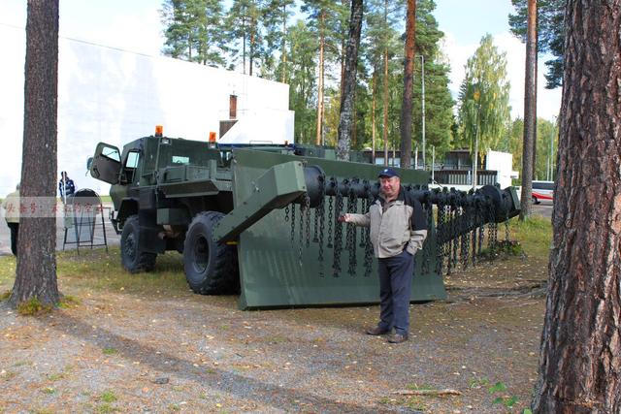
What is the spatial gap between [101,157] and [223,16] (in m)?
42.8

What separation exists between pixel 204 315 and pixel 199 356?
1.63 m

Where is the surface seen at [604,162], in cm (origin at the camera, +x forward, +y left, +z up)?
(293, -130, 20)

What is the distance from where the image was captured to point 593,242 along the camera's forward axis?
295cm

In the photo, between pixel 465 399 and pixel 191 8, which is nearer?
pixel 465 399

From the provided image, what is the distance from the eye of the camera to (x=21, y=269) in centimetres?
641

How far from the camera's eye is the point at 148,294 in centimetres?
841

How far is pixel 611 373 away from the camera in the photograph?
2.96m

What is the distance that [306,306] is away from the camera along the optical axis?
24.6 ft

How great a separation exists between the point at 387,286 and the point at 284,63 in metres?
48.1

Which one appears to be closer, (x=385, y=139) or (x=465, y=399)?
(x=465, y=399)

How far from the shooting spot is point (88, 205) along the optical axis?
42.6 ft

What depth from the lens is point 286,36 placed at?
50625 mm

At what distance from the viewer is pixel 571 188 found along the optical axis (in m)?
3.03

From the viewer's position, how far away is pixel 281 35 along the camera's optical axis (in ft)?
167

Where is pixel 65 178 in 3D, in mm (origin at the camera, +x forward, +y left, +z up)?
(23062, 8547, 982)

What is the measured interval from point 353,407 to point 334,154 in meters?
6.73

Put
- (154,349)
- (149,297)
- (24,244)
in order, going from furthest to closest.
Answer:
(149,297) > (24,244) > (154,349)

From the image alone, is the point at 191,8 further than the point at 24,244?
Yes

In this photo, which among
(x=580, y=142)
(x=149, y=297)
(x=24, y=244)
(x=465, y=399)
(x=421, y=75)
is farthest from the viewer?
(x=421, y=75)

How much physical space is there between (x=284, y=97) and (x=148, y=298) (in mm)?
38726

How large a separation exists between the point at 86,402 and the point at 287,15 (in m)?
48.3

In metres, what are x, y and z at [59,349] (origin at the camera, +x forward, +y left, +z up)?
(5.29, 2.01, -1.14)
